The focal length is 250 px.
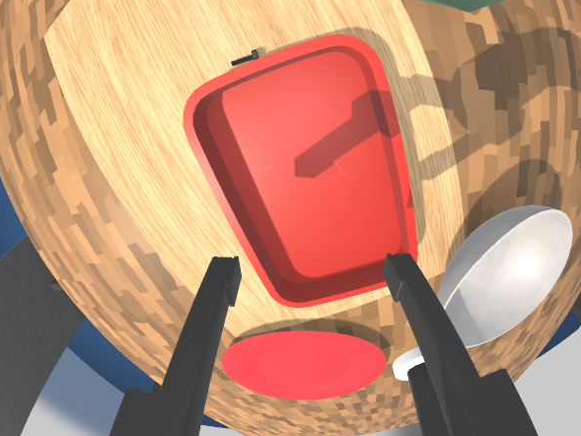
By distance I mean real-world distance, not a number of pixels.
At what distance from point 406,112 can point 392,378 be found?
0.431 meters

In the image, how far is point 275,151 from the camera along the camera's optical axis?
0.585ft

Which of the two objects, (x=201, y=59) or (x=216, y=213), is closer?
(x=201, y=59)

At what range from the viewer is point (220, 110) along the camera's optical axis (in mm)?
165

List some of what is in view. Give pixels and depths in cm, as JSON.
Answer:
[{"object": "bolt", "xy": [247, 58], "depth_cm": 14.3}, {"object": "plate", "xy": [304, 364], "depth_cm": 32.2}, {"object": "tray", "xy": [308, 168], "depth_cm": 18.3}, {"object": "bowl", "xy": [504, 271], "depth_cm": 22.4}]

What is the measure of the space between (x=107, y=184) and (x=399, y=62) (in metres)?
0.279

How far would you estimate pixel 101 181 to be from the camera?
200 millimetres

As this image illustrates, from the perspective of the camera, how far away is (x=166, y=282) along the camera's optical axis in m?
0.258

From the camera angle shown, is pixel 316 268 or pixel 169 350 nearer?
pixel 316 268

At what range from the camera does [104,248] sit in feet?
0.793

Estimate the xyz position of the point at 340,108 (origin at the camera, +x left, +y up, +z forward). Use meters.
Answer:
(-0.035, 0.077, 0.160)

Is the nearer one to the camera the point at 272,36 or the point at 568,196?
the point at 272,36

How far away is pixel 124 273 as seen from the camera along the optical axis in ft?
0.850

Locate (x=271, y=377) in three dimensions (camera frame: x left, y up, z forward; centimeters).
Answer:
(3.2, -26.0, 35.0)

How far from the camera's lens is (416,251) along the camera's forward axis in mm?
186

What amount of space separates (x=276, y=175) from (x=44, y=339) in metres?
1.471

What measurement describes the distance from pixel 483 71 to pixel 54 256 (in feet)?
1.878

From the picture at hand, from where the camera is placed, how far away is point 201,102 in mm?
144
